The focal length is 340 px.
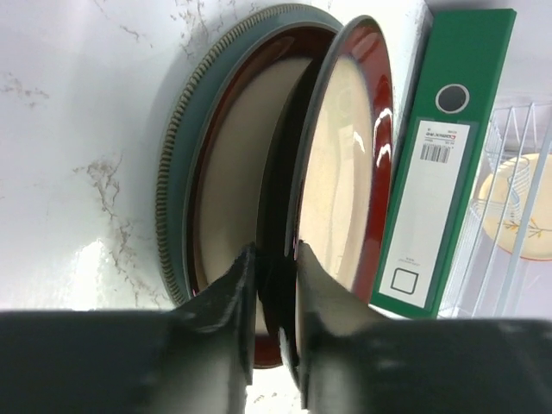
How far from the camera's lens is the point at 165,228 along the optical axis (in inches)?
5.86

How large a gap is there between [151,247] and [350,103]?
146 millimetres

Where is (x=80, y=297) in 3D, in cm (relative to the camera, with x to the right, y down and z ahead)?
(-9.1, 4.0, 15.2)

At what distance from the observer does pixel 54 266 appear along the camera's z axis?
0.463ft

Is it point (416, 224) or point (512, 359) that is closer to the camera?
point (512, 359)

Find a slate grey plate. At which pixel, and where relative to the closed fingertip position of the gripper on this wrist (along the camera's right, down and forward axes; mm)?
(172,181), offset (-45, -30, -4)

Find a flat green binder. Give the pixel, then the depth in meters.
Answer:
(440,164), 0.340 meters

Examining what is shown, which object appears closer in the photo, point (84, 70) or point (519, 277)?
point (84, 70)

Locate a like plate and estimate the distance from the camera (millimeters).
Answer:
(228,172), 149 millimeters

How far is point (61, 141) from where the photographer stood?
0.134 meters

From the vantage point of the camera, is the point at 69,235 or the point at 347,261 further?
the point at 347,261

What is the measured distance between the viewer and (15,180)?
12.5 cm

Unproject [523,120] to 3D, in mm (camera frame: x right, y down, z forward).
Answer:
(431, -156, 593)

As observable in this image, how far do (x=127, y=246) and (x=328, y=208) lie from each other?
121mm

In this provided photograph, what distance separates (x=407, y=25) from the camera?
1.087 feet

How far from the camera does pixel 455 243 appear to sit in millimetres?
338

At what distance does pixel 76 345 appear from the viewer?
0.033 m

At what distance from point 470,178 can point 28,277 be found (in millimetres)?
353

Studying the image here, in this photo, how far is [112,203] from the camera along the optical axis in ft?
0.504

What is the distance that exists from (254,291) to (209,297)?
13 mm
